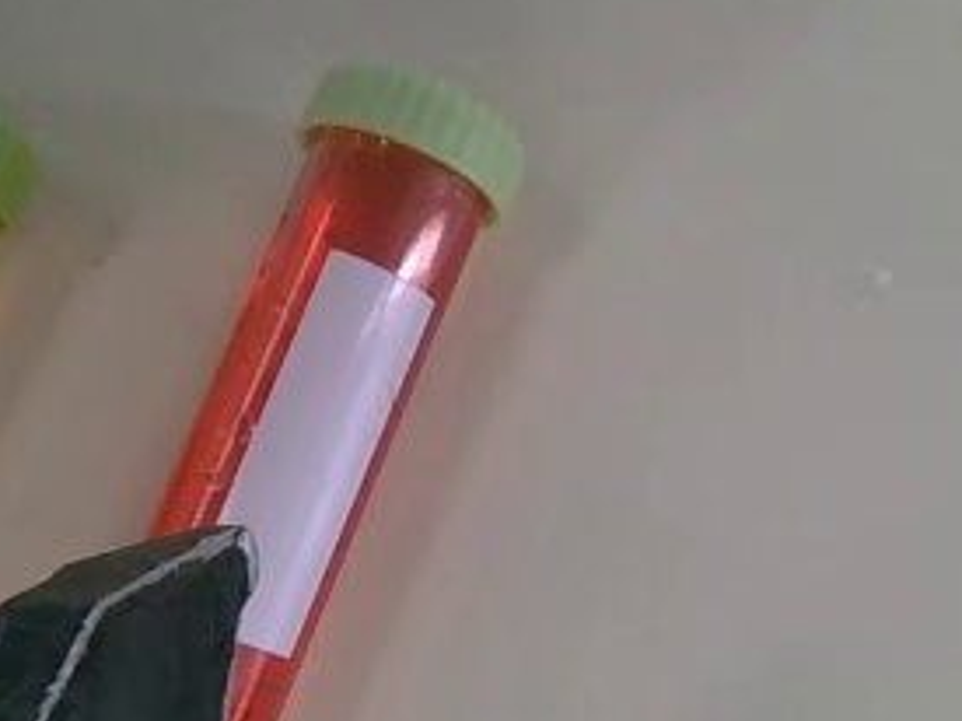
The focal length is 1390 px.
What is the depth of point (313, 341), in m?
0.200
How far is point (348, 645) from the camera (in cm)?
21.2
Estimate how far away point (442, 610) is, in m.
0.215
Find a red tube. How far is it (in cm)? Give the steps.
Location: (358, 267)
Edges: (214, 378), (384, 453)
Span in pixels = √((384 - 214)² + (453 - 378)²) = 186 px
True span ≈ 2.7 cm
Depth = focal length × true span / span in pixels = 1390 × 2.7 / 186 = 20.2 cm
